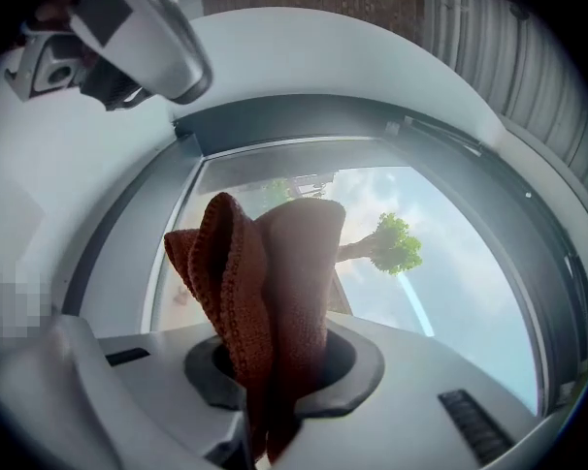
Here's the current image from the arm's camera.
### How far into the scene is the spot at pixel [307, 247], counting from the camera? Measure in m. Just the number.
0.066

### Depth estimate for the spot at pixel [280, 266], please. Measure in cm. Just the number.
6.6

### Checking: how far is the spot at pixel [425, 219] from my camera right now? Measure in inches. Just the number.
9.7

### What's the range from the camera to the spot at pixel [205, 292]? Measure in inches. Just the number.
2.1

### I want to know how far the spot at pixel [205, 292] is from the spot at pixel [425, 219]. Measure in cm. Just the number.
36.5

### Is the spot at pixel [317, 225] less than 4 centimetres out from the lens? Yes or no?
No.

